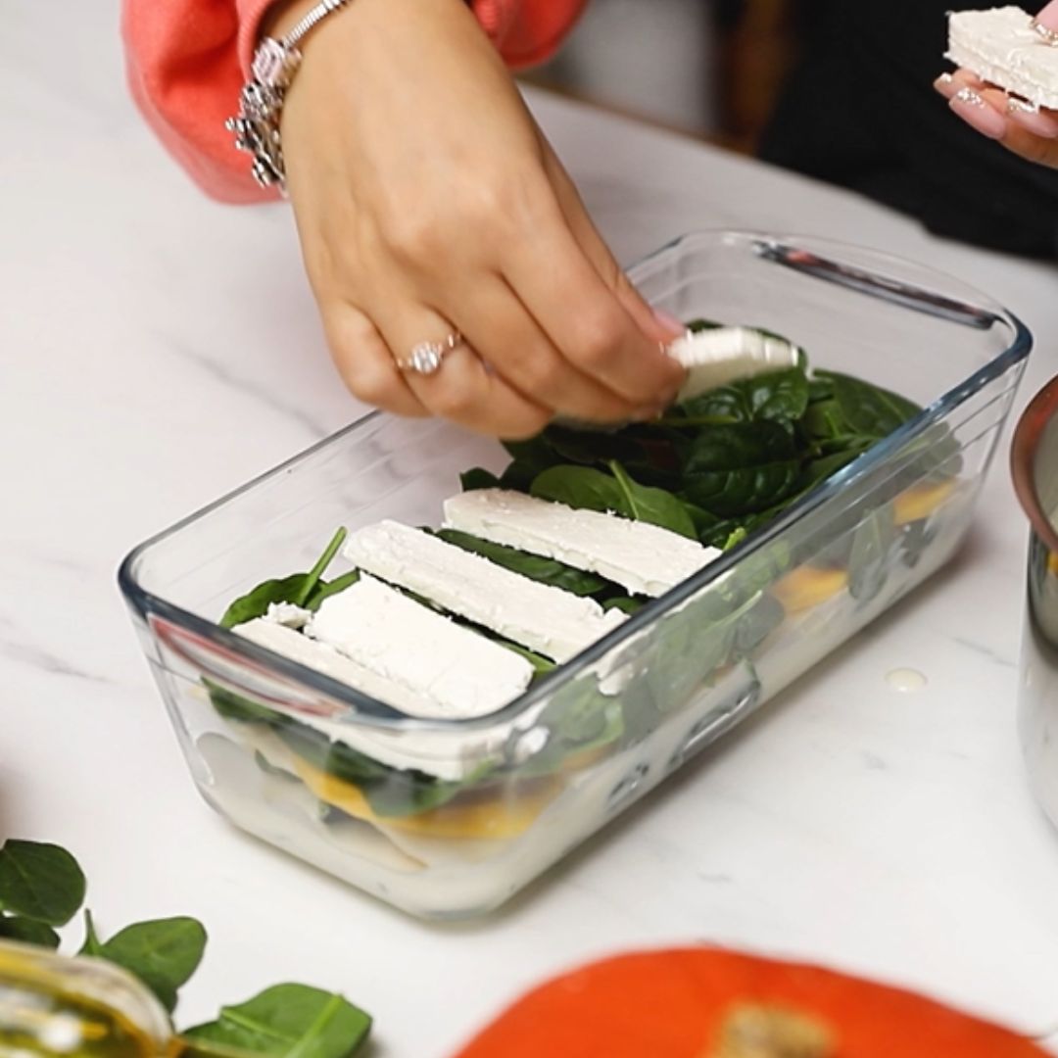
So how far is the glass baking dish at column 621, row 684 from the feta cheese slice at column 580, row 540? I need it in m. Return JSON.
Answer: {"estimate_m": 0.07}
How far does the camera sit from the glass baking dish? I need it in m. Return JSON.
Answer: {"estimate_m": 0.68}
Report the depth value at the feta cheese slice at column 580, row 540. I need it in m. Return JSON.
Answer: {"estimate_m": 0.74}
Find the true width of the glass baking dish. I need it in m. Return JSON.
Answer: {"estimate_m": 0.11}
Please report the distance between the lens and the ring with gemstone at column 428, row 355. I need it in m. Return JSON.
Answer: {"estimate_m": 0.73}
